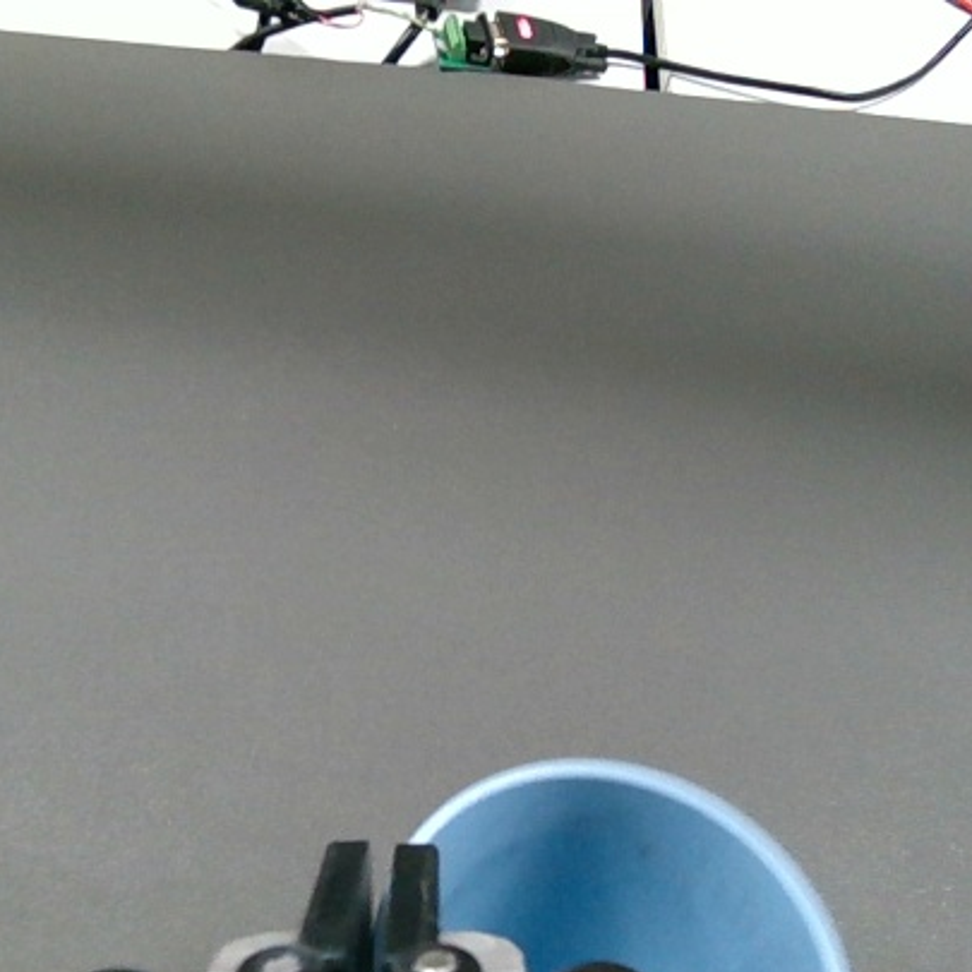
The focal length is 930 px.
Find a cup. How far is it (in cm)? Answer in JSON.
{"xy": [589, 862], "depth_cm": 18.5}
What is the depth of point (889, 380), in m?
0.379
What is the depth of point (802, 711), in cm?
30.1
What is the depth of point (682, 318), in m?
0.392
